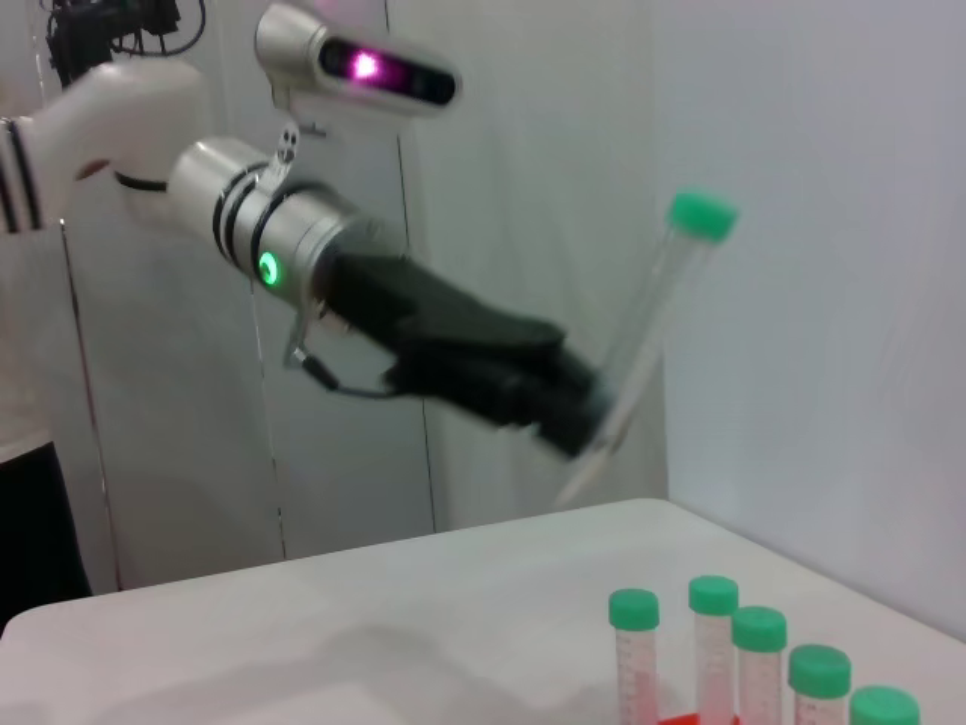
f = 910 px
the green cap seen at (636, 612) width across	0.02 meters
